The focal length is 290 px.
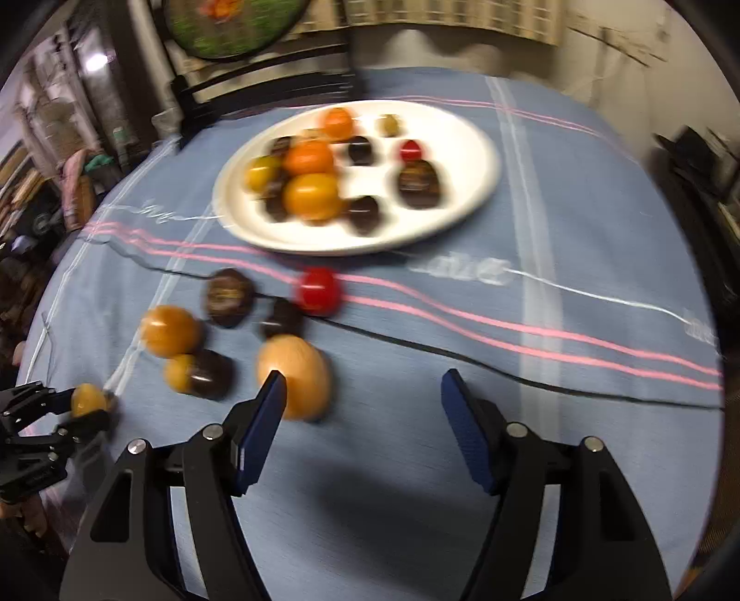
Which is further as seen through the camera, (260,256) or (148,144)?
(148,144)

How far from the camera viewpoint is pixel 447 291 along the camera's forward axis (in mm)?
183

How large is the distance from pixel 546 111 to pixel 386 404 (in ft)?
1.455

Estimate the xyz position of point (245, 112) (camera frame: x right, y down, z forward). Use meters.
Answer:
(-0.236, -0.371, 0.427)

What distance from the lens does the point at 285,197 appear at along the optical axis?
210mm

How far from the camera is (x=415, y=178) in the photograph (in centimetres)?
20.3

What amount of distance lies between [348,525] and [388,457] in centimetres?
4.6

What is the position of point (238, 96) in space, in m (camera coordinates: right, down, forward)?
(-0.232, -0.373, 0.376)

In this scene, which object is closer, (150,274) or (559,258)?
(559,258)

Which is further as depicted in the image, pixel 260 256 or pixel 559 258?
pixel 260 256

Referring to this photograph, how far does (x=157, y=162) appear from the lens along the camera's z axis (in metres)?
0.391

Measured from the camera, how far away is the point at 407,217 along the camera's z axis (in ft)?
0.702

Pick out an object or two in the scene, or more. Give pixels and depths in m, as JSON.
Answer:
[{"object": "plate", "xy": [459, 175], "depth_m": 0.225}, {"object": "tan fruit", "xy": [301, 370], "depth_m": 0.135}]

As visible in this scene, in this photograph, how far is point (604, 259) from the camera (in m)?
0.166

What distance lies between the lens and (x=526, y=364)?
146 mm

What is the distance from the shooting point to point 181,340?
165 millimetres

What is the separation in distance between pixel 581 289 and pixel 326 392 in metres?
0.183

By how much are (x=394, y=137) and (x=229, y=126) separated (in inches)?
13.00
